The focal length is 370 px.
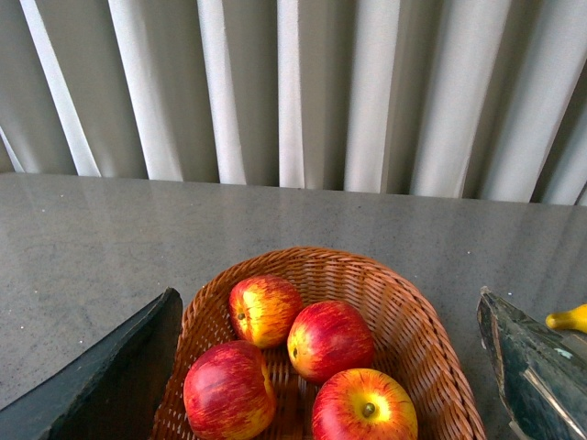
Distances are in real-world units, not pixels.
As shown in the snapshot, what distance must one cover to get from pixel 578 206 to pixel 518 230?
0.552 feet

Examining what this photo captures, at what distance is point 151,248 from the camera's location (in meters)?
0.549

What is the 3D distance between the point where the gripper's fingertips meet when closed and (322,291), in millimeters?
323

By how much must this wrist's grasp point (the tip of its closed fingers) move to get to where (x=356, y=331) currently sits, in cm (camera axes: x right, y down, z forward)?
(4.3, 6.4, 19.3)

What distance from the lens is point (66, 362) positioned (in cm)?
37.5

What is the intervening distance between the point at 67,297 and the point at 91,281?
0.034m

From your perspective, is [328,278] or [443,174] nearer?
[328,278]

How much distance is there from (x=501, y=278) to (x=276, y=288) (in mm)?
327

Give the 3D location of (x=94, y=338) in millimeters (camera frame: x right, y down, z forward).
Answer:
(-218, 125, 401)

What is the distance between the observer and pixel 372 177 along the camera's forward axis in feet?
2.220

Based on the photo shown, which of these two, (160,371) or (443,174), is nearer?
(160,371)

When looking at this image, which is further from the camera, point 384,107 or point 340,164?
point 340,164

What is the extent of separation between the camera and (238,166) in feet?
2.310

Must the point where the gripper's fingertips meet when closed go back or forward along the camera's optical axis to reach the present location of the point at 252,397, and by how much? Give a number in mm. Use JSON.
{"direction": "forward", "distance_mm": 150}

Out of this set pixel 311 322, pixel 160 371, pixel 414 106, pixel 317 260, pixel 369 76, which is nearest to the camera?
pixel 160 371

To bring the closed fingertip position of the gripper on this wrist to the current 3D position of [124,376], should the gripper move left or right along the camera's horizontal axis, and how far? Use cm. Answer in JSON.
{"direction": "left", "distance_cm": 4.2}

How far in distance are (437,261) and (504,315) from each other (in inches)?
17.98

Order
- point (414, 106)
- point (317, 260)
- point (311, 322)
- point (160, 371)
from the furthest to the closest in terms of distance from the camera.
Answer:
point (414, 106) > point (317, 260) > point (311, 322) > point (160, 371)

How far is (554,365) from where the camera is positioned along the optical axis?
0.235 ft

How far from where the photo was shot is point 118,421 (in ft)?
0.233

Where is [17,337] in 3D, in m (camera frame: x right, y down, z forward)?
(-0.307, 0.126, 0.406)

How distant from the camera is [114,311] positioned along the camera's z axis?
439 millimetres

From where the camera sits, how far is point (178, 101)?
26.19 inches

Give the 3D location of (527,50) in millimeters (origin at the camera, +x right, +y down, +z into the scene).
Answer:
(359, -266, 553)

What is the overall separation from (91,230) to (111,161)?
0.694 feet

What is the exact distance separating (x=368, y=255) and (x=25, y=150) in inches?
28.89

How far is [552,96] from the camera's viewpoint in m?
0.553
